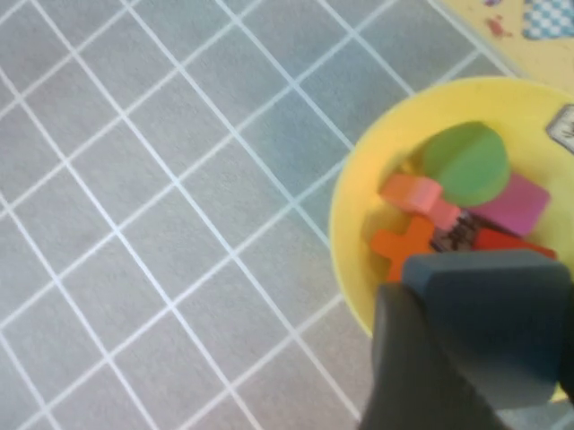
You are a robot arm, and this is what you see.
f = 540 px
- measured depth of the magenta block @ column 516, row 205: 9.1 inches
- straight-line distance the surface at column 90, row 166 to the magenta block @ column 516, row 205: 8.2 inches
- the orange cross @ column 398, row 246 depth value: 9.2 inches
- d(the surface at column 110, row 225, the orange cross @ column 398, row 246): 5.7 inches
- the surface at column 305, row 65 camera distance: 10.9 inches
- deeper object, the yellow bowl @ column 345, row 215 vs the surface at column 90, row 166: The surface at column 90, row 166
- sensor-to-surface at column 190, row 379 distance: 10.1 inches
